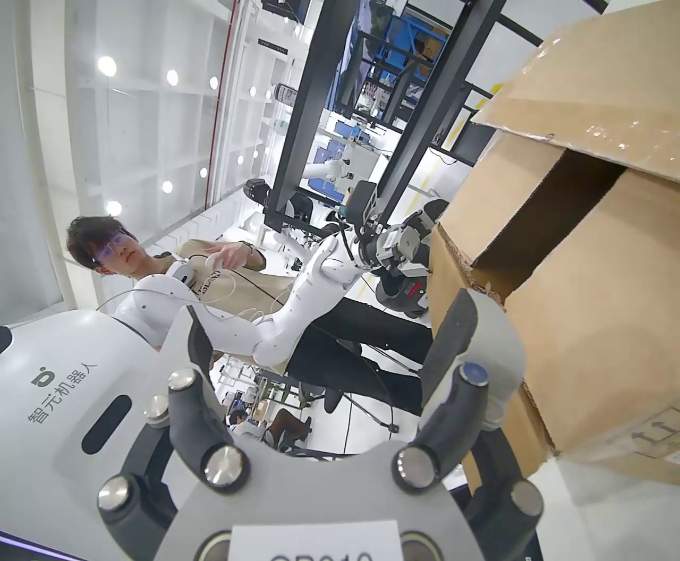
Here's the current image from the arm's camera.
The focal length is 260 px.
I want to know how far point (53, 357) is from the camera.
That's 286 mm.

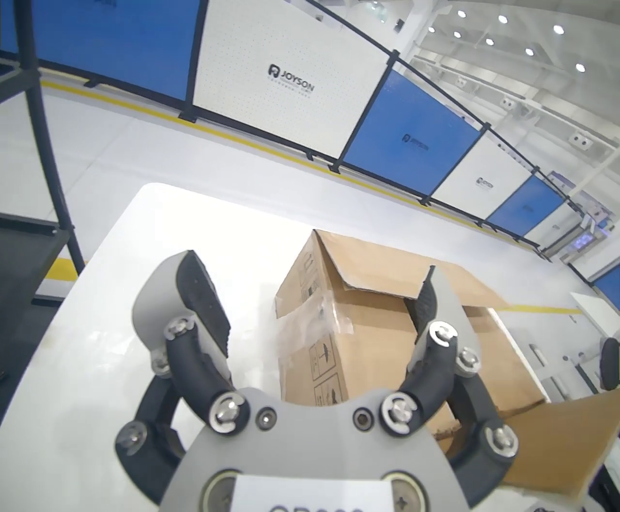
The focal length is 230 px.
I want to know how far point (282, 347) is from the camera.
That's 320 mm.

